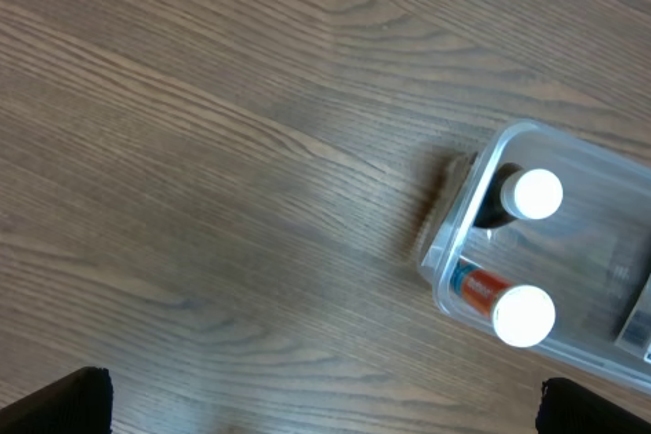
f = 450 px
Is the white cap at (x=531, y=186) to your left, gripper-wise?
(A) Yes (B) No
B
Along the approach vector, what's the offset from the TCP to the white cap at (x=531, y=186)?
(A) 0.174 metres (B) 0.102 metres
A
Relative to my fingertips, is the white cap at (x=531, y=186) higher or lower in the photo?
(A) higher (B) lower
A
